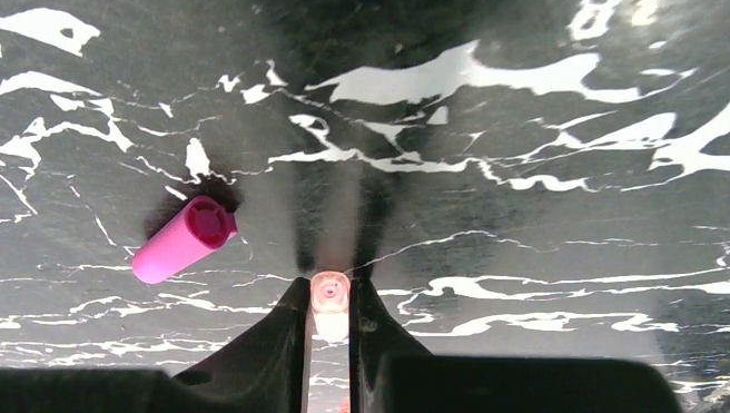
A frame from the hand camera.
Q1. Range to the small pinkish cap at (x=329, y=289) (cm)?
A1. 14.0 cm

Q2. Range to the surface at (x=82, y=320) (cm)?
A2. 21.7 cm

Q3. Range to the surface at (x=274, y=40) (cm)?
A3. 6.8 cm

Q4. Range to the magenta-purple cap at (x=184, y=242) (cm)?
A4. 10.5 cm

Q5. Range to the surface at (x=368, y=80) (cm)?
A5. 7.3 cm

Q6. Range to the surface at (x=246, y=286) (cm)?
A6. 15.9 cm

